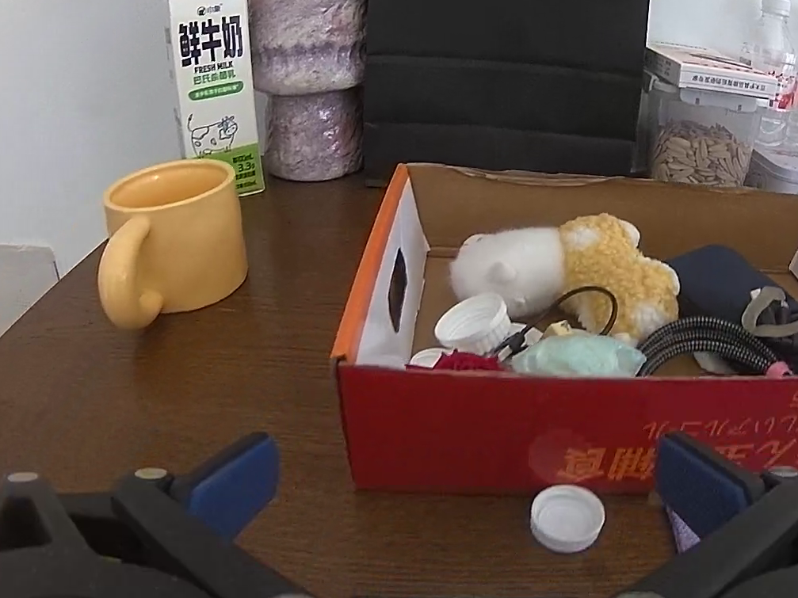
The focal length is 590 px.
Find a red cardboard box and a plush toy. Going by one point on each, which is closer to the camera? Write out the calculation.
Red cardboard box: pixel (420, 428), depth ~ 22.1 cm
Plush toy: pixel (530, 268), depth ~ 33.8 cm
Comparison: 22.1 < 33.8
Answer: red cardboard box
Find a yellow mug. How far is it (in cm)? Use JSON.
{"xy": [173, 253], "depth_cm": 33.7}
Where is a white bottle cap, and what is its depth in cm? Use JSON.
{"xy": [570, 515], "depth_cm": 22.9}
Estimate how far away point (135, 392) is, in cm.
29.0
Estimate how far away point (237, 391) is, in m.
0.30
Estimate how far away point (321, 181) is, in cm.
57.9
